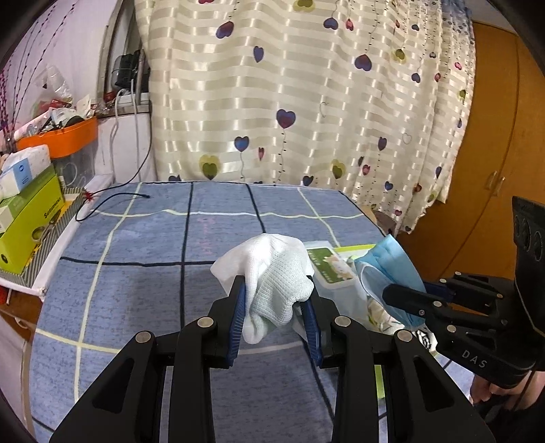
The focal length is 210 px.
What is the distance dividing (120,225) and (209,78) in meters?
0.438

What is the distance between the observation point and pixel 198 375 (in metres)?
0.049

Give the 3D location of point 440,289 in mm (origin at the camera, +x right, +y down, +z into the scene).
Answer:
(140, 51, 125)

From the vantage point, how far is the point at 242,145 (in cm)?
56.1

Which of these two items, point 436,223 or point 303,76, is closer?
point 303,76

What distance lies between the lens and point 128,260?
1.005 feet

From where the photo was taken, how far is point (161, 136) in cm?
46.1

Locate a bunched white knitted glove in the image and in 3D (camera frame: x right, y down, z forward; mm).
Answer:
[272, 272], at (1, 23, 110)

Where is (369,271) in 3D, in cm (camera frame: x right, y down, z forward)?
(8.0, 3.4, 15.4)

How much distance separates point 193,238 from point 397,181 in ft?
3.141

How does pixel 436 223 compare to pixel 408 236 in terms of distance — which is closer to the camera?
pixel 436 223

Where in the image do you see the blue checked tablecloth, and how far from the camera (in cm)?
(143, 245), 34.3 cm

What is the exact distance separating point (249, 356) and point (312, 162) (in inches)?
25.11

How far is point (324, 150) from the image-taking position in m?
0.696

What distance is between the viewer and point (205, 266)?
0.339 meters

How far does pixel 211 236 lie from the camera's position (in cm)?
40.7

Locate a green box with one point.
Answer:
[27, 221]

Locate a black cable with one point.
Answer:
(123, 193)

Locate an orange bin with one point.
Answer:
(58, 136)

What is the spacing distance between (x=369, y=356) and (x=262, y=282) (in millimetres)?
67

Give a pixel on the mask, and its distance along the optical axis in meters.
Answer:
(388, 269), 0.151 meters

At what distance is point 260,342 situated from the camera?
25.5cm

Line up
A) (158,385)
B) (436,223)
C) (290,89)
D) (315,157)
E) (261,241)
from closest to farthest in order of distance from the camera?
(158,385) → (261,241) → (290,89) → (315,157) → (436,223)
